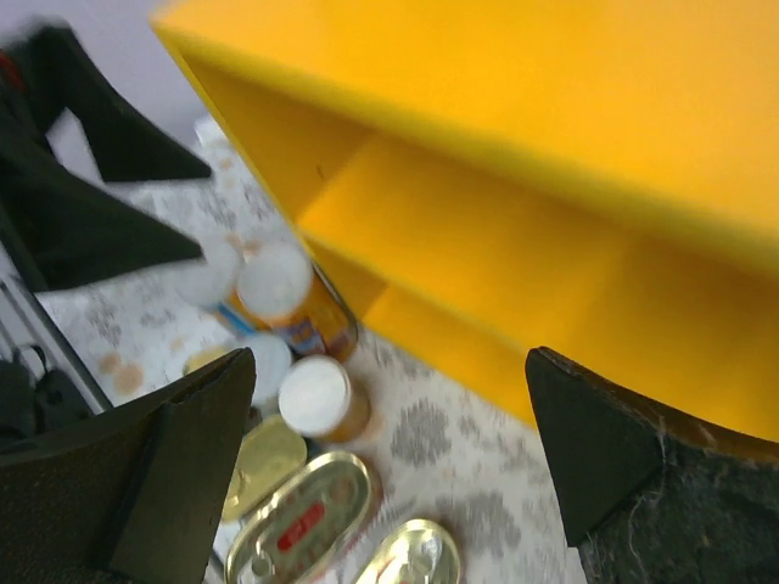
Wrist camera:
the can at (318, 514) distance from fingertips ... 30.6 centimetres
the gold rectangular tin at (418, 554) from gripper fingertips ... 28.6 centimetres
